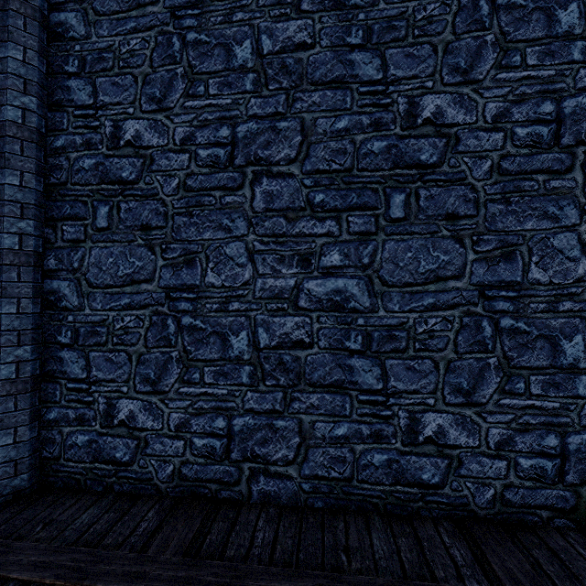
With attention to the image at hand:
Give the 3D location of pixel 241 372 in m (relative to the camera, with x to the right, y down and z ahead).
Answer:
(-0.60, 0.91, 3.38)

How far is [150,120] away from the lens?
11.7ft

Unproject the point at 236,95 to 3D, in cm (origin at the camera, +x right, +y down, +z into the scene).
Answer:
(-67, -233, 346)

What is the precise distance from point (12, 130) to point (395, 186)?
4.48 meters

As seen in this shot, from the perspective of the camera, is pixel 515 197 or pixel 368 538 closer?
pixel 368 538

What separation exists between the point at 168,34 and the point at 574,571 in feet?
22.5

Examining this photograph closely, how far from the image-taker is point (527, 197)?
10.2 ft

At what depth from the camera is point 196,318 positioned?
3.45 meters

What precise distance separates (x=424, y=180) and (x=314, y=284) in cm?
165

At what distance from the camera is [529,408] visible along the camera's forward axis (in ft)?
10.00

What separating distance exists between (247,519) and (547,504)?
3093 millimetres

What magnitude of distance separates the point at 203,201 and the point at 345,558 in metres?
3.87

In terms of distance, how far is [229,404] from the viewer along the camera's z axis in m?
3.39

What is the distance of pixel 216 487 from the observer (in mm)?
3381

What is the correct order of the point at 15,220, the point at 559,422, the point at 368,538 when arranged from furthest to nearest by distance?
1. the point at 15,220
2. the point at 559,422
3. the point at 368,538

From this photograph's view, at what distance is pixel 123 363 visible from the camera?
3.54 meters

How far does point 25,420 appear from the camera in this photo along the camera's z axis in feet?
11.3

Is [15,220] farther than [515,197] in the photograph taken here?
Yes

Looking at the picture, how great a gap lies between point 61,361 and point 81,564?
2127 mm

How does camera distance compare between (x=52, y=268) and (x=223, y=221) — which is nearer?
(x=223, y=221)

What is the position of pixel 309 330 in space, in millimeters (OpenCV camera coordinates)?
(181, 419, 3309)

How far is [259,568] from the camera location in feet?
8.14

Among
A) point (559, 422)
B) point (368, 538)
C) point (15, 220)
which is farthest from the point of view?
point (15, 220)
